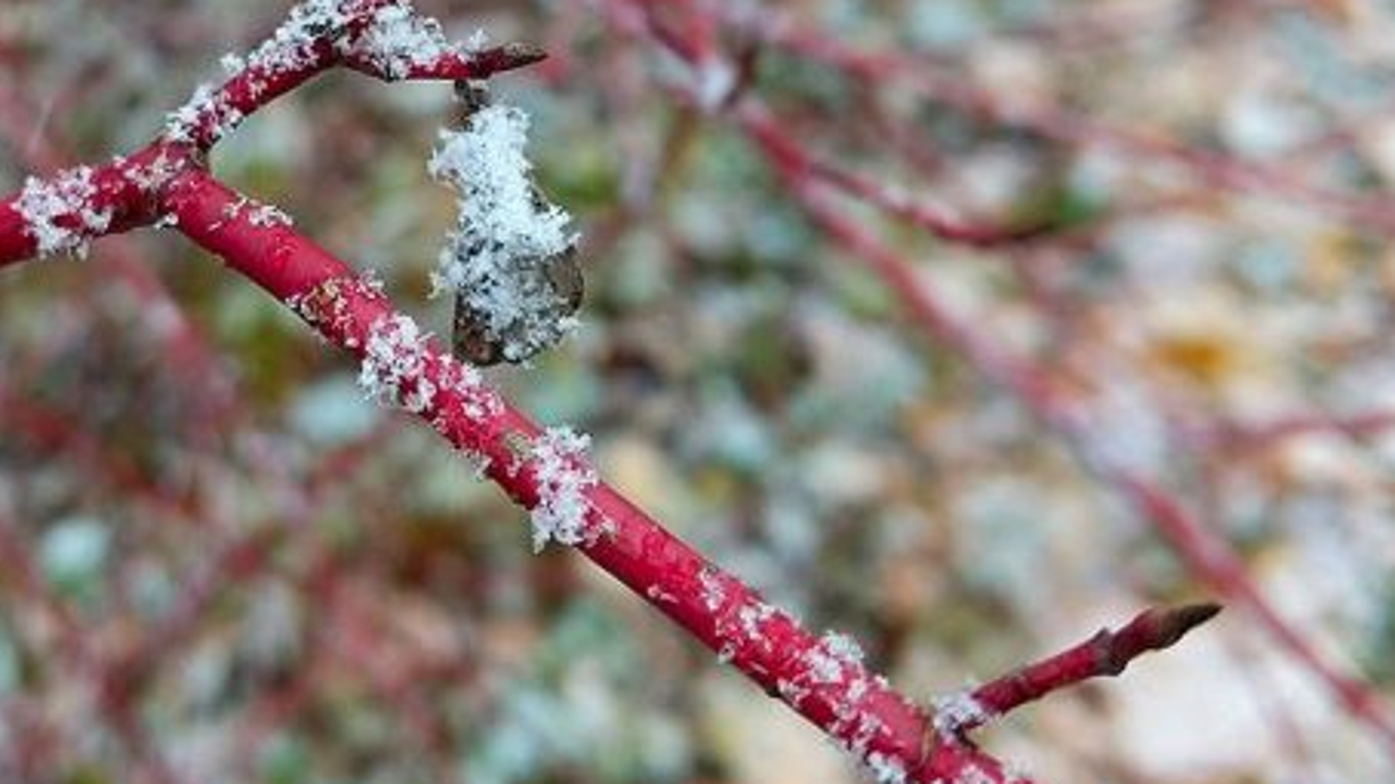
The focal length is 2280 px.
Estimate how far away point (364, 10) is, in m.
0.188
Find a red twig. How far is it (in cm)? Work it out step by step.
Location: (1076, 665)
Edges: (941, 724), (1218, 604)
Size in the image = √((1218 − 941)² + (724 − 604)²) = 302 px
Real size ≈ 2.4 cm
Depth = focal length × real size / size in the image = 2280 × 2.4 / 302 = 18.1 cm
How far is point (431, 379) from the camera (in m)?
0.186
